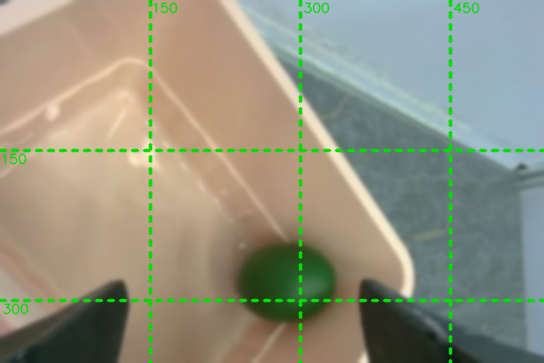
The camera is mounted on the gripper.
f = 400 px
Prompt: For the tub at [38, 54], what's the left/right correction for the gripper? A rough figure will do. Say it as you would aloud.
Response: four inches left

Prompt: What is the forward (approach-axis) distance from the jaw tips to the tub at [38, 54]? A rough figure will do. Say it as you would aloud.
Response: five inches

